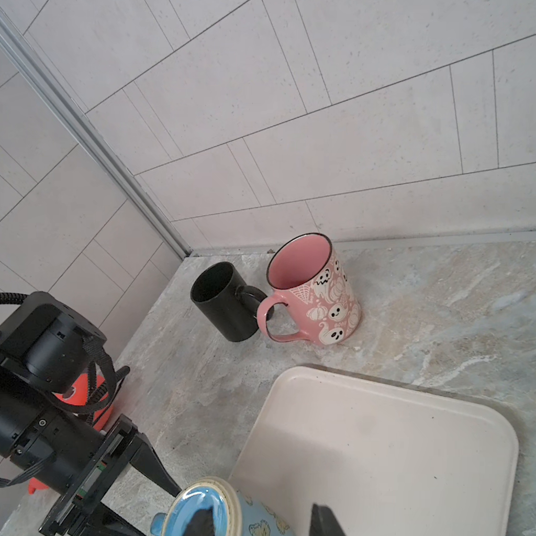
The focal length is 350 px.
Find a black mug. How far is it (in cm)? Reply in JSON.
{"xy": [224, 297], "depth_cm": 52.0}
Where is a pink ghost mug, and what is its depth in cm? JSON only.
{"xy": [315, 292], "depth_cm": 41.2}
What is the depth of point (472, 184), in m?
0.437
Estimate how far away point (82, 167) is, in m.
0.736
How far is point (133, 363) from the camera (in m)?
0.711
